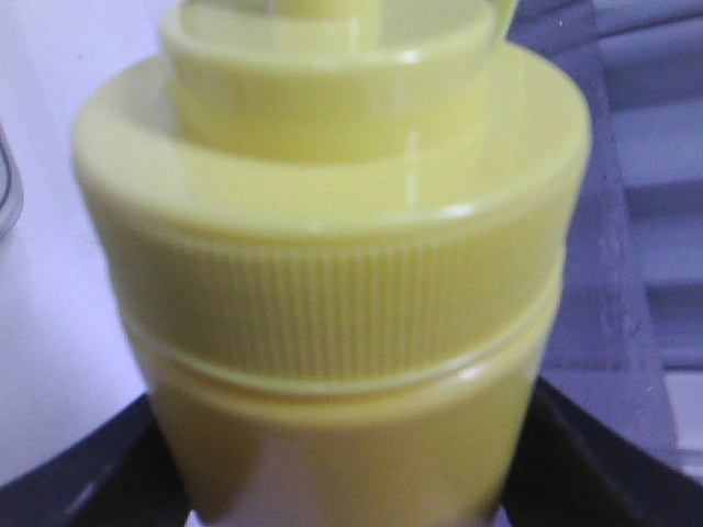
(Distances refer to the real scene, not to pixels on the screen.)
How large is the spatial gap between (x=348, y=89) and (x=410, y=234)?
0.070 ft

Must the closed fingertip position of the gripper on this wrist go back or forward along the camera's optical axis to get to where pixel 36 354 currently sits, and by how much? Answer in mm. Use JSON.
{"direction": "forward", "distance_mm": 121}

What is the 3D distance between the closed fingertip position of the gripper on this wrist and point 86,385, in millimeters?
186

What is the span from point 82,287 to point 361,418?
23.3 cm

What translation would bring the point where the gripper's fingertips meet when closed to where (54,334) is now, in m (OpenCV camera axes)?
(-0.134, 0.005, 0.127)

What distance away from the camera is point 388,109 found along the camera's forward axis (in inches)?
2.68

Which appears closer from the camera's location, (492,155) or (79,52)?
(492,155)

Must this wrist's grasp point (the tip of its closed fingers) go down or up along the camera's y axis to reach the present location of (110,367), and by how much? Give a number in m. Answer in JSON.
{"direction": "down", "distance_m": 0.024}

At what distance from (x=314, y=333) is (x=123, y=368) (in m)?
0.243

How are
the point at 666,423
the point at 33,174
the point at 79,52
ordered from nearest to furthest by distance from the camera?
the point at 33,174, the point at 79,52, the point at 666,423

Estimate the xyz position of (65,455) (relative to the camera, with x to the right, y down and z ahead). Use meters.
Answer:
(-0.036, 0.026, 0.069)

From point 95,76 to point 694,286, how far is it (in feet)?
2.826

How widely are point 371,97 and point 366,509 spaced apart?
0.051 metres

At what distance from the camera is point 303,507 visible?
0.069m

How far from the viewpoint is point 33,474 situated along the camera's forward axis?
0.214 ft

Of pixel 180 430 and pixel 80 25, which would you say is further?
pixel 80 25

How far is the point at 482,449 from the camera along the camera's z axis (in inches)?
2.98

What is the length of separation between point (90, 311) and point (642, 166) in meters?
0.791

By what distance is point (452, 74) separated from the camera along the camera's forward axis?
0.084 metres

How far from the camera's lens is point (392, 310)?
56mm

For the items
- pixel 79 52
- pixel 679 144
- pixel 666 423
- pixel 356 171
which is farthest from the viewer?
pixel 666 423

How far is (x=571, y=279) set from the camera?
0.544 meters

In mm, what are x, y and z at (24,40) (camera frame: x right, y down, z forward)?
(-145, -95, 245)

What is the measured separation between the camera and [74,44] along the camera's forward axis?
0.862ft

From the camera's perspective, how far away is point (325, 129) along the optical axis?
0.063 meters

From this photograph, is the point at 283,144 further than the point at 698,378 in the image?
No

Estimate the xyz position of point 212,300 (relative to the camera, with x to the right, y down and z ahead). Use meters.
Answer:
(-0.014, 0.005, 0.056)
